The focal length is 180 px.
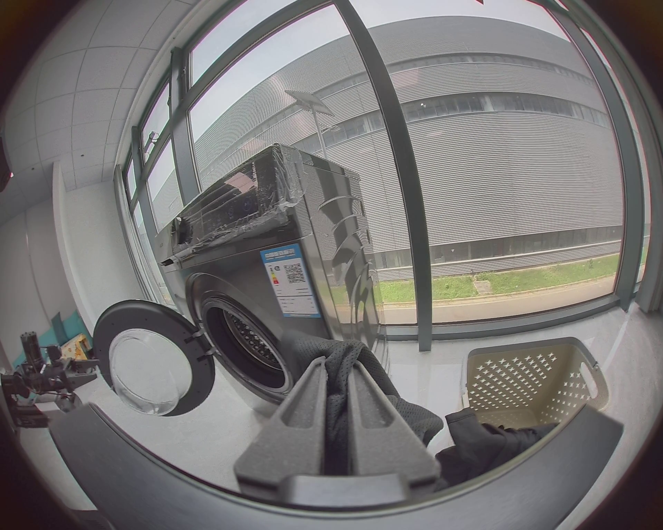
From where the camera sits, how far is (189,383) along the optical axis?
441mm

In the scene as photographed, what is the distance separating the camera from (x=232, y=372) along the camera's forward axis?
1.741ft

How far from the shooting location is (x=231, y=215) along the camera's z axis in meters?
0.235

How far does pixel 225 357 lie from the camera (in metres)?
0.497

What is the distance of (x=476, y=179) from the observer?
0.566 metres

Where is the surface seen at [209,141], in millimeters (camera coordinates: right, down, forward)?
(-931, -934, 1028)

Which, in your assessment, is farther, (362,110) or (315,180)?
(362,110)

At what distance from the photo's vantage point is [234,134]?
926 millimetres

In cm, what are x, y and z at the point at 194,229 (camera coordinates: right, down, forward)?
(-26.4, -6.7, 28.9)

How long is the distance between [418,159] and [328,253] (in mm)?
654

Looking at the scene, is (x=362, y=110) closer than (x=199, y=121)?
Yes

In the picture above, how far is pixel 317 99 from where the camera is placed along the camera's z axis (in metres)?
0.672

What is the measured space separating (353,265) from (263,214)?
22.2 centimetres

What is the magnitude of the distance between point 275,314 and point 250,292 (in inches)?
2.29

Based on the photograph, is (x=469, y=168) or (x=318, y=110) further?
(x=318, y=110)

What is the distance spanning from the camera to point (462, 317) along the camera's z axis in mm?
800

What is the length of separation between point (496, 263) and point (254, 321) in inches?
38.48

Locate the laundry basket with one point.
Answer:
(532, 376)
